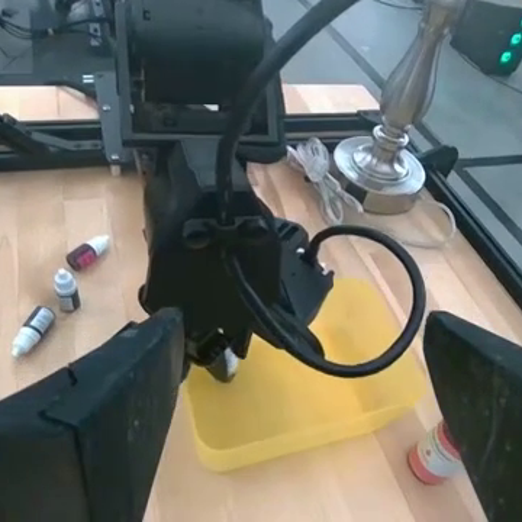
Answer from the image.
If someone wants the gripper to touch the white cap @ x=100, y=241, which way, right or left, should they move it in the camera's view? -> left
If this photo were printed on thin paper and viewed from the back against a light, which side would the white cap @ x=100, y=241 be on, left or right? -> right
